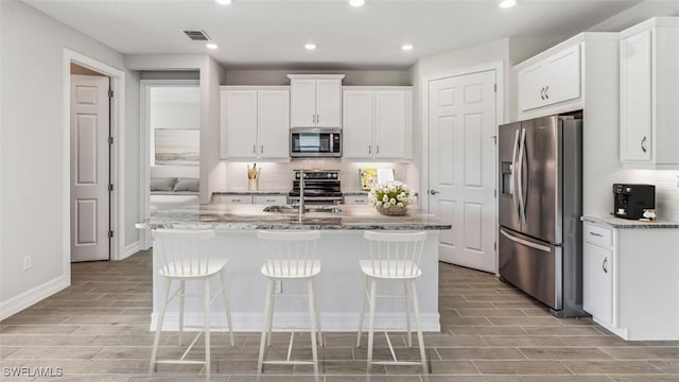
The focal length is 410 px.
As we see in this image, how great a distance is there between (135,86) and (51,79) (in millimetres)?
1691

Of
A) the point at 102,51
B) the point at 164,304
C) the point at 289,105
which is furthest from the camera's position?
the point at 289,105

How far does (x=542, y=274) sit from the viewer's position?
360 cm

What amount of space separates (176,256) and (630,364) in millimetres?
3211

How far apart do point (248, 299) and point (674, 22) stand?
12.2ft

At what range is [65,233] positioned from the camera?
421 centimetres

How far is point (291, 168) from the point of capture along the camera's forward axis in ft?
20.2

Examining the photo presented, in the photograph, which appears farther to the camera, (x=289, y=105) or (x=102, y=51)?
(x=289, y=105)

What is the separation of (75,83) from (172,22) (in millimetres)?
1940

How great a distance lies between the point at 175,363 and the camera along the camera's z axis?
8.43 feet

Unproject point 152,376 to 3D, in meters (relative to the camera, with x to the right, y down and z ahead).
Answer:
(-1.13, 1.11, 2.47)

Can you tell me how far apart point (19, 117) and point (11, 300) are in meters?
1.58

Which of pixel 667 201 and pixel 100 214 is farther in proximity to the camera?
pixel 100 214

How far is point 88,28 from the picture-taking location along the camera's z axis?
4.30 m

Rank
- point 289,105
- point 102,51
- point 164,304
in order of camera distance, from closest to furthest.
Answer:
point 164,304, point 102,51, point 289,105

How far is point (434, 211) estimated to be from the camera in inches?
213

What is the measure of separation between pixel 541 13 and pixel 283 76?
353 cm

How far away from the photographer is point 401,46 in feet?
16.2

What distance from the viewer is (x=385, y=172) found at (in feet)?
19.8

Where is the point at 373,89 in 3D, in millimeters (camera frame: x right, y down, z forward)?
(486, -1427, 5789)

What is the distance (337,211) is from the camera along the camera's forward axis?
353cm

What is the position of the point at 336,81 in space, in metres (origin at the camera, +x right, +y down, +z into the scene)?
(-0.04, -1.53, 5.74)
